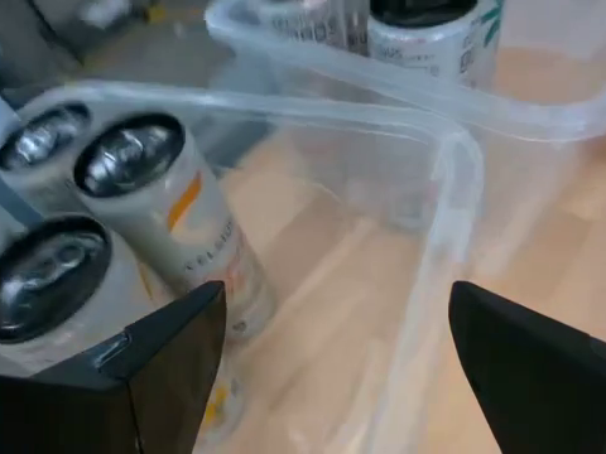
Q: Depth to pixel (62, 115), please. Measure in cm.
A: 21.4 centimetres
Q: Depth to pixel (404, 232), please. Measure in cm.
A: 31.8 centimetres
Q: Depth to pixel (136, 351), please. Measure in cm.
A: 6.7 centimetres
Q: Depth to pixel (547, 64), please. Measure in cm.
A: 40.7 centimetres
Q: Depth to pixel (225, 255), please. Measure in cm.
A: 20.7 centimetres
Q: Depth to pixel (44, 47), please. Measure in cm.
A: 288.4 centimetres
